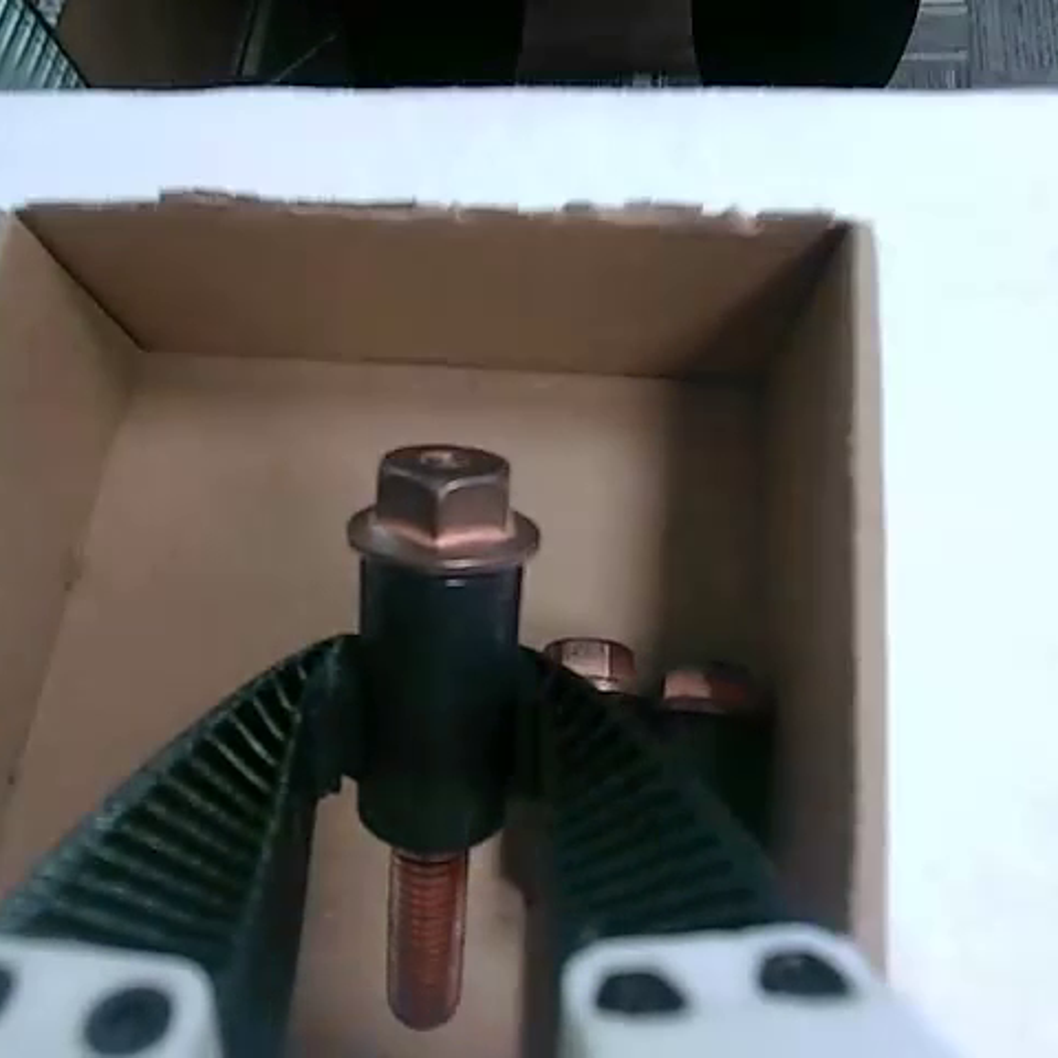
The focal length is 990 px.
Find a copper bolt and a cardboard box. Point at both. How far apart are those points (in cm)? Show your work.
Copper bolt: pixel (426, 882), depth ≈ 13.3 cm
Cardboard box: pixel (175, 384), depth ≈ 23.2 cm
Offset in the image plane ≈ 10.2 cm
Depth offset = 23.2 - 13.3 = 9.9 cm
Straight-line distance = √(offset in the image plane² + depth offset²) = √(10.2² + 9.9²) = 14.2 cm
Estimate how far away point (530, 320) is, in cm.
19.9
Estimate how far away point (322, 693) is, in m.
0.123
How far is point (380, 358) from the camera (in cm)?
22.1
